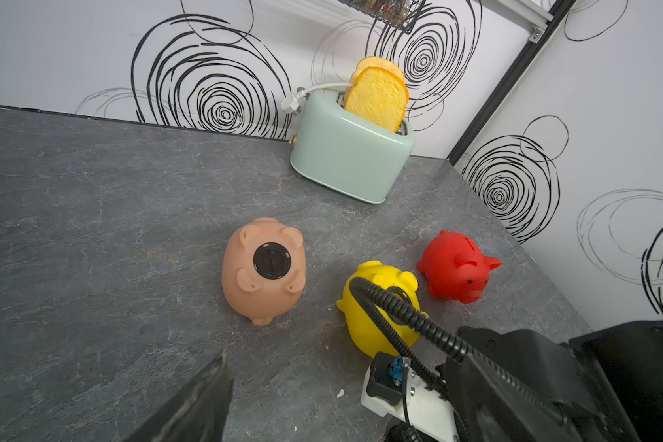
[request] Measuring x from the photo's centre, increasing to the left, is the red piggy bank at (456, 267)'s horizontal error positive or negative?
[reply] negative
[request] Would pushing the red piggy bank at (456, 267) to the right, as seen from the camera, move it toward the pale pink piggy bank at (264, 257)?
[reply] no
